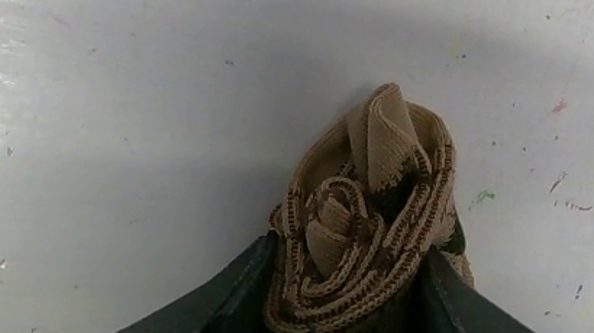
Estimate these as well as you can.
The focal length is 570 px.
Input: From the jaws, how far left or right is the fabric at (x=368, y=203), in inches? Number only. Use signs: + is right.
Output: +0.2
